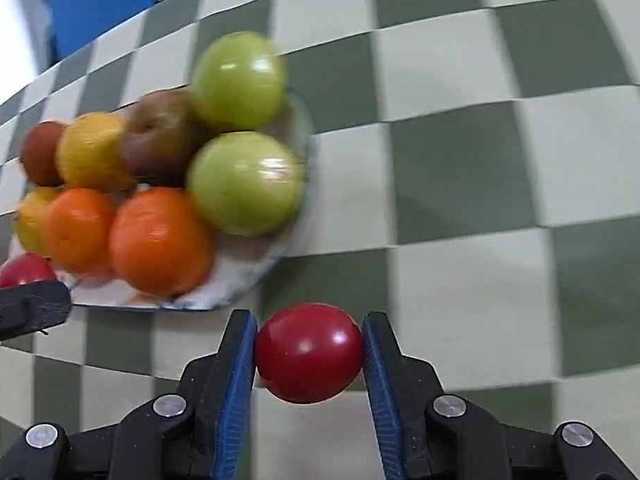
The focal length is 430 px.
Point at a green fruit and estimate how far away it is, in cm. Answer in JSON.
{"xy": [242, 181], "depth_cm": 20.4}
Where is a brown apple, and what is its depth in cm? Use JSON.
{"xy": [164, 133], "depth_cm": 23.4}
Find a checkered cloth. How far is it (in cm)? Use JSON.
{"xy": [545, 181], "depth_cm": 19.7}
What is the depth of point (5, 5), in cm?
83.9
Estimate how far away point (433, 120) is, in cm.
23.4
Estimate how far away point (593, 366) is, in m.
0.16
